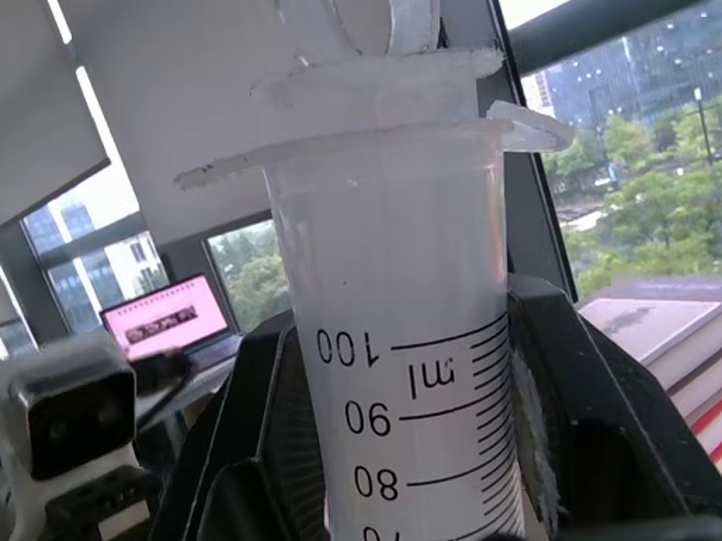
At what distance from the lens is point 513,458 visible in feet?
0.30

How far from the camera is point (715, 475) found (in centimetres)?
6.1

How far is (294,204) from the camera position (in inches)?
3.00

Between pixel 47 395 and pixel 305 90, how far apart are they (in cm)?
16.3

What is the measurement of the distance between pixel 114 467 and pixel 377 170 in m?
0.19

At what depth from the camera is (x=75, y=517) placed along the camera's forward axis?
0.19 metres

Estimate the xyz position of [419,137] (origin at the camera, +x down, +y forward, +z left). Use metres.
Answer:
(-0.017, 0.070, -0.007)

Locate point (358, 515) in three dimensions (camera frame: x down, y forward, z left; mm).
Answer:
(38, 85, 0)

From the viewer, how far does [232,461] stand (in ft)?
0.21

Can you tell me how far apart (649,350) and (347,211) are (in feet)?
1.34

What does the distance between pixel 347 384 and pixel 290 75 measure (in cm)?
4.2

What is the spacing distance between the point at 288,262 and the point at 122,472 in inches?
6.58

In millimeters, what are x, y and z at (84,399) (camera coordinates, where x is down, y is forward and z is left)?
(46, 194, 98)

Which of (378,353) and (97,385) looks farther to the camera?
(97,385)

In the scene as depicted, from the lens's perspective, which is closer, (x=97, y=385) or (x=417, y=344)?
(x=417, y=344)

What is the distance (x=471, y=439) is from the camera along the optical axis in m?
0.08

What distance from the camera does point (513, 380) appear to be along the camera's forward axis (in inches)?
3.39

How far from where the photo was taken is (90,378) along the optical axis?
19.2cm

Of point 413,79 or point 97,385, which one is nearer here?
point 413,79

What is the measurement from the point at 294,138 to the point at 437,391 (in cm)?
4.0

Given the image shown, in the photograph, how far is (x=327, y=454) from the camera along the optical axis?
85 mm
